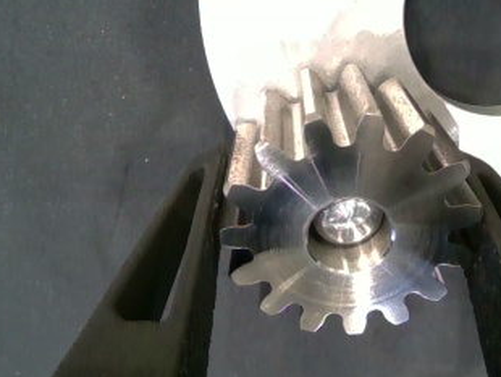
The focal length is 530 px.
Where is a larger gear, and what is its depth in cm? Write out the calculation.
Position in the image: (345, 222)
Edge pixels: (346, 330), (357, 68)
Size in the image = √((357 − 346)² + (330 − 68)²) = 262 px
True size ≈ 5.6 cm
Distance from the camera = focal length × true size ÷ size in the image = 530 × 5.6 ÷ 262 = 11.3 cm
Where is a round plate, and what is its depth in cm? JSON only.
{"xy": [293, 4], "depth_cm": 11.4}
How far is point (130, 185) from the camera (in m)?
0.138
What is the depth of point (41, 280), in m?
0.150
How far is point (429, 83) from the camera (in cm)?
12.9
